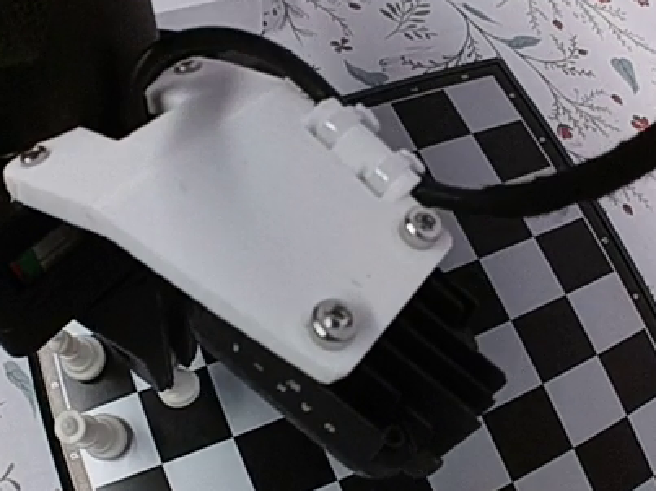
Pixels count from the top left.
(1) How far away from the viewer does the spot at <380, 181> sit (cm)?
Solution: 9.1 cm
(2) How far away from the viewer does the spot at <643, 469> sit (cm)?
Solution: 20.3 cm
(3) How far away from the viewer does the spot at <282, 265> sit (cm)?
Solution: 7.9 cm
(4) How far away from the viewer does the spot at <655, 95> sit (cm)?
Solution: 31.7 cm
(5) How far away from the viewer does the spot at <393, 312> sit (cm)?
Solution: 7.9 cm
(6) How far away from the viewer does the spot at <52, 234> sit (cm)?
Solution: 9.7 cm
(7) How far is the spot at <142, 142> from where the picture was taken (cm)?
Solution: 8.9 cm
